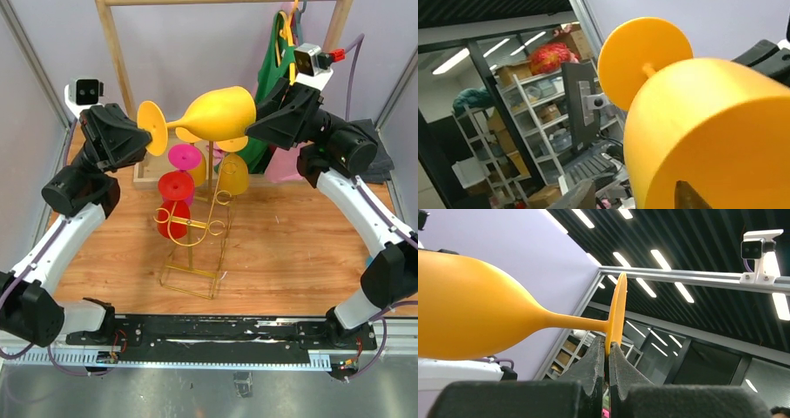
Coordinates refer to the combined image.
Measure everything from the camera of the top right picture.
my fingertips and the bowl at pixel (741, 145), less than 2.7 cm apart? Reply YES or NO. NO
